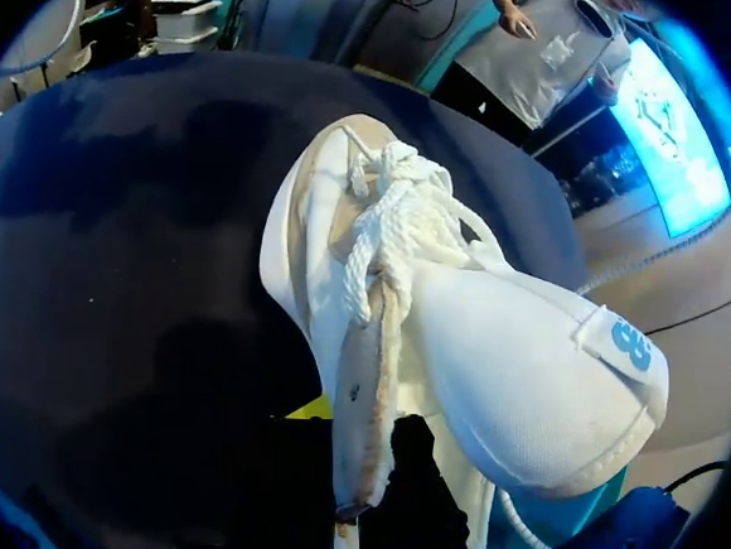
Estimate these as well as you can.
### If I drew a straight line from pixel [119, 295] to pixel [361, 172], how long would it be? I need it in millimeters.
198 millimeters

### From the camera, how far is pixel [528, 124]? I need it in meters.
0.710 meters

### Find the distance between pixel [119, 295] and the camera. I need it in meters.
0.139 meters

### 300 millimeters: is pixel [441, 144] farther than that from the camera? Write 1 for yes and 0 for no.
1

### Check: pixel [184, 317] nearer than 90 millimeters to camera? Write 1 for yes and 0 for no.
0

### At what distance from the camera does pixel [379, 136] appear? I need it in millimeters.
126 millimeters

